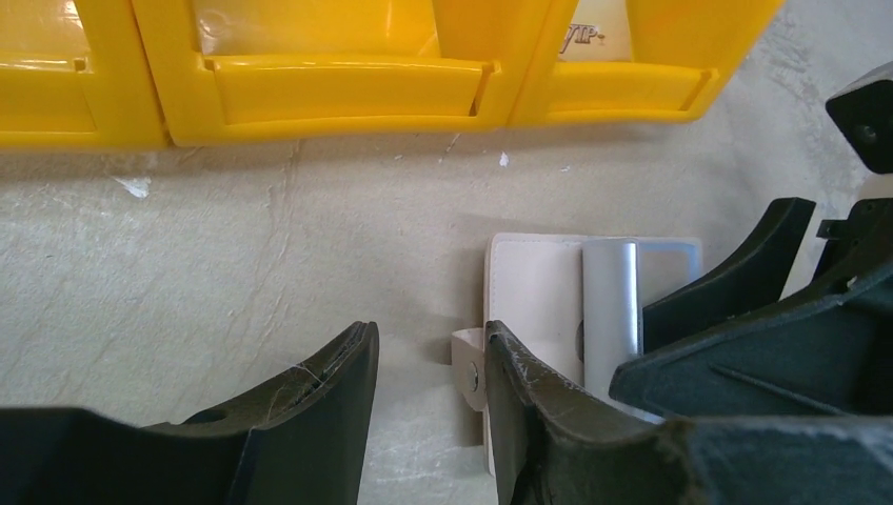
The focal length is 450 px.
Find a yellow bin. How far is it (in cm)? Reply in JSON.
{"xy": [274, 68], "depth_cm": 13.5}
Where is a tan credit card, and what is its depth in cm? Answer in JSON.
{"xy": [596, 37], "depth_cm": 24.0}
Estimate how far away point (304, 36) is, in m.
0.183
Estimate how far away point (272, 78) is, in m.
0.136
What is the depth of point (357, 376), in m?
0.109
